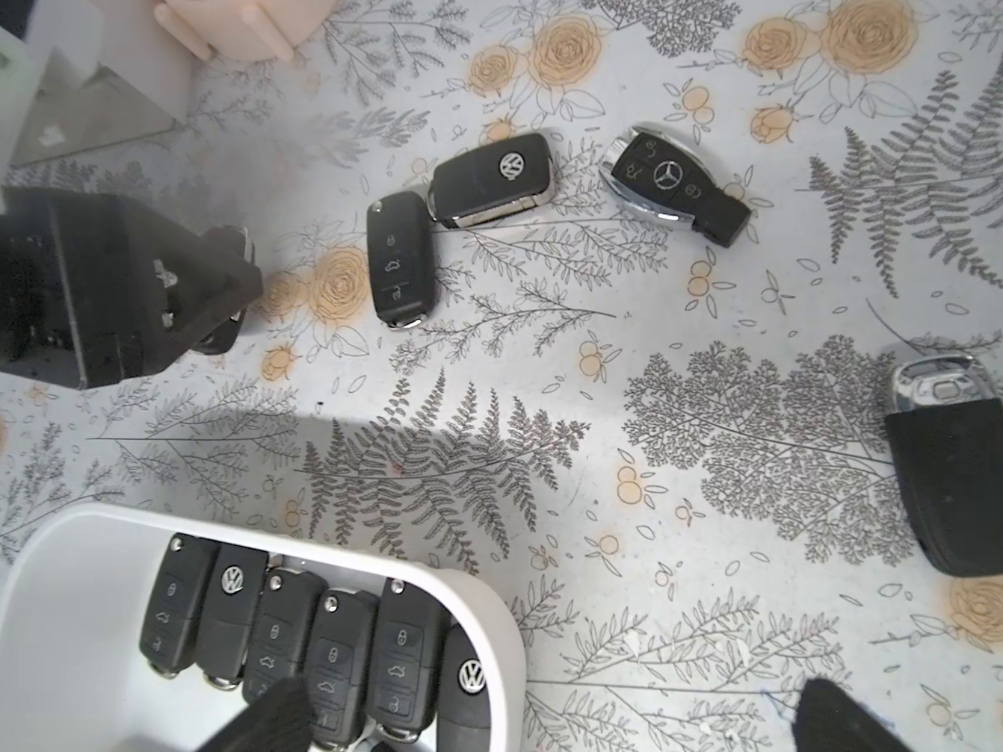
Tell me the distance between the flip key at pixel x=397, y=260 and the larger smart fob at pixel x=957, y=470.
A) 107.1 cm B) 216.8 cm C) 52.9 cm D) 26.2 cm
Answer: D
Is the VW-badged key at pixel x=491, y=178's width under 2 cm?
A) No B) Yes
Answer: A
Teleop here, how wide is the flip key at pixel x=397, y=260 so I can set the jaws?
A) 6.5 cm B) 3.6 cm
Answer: B
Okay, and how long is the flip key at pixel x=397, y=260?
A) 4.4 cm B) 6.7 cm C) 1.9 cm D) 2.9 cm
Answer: B
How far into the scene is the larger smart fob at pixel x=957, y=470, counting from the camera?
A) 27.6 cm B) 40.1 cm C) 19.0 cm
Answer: C
